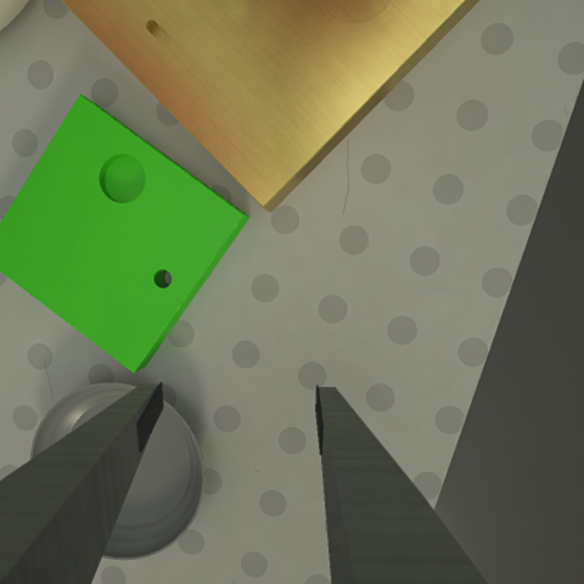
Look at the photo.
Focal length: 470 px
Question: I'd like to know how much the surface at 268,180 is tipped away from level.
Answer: 0°

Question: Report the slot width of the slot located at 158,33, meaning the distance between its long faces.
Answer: 0.5 centimetres

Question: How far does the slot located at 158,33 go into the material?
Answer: 0.4 centimetres

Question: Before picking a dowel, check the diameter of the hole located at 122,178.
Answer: 2.2 centimetres

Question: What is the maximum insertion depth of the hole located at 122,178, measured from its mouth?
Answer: 0.5 centimetres

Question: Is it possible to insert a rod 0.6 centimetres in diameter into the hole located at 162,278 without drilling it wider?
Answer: yes

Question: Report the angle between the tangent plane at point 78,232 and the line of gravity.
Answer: 90°

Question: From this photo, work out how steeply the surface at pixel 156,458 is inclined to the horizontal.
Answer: 0°

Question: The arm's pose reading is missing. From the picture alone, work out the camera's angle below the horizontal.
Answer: 82°

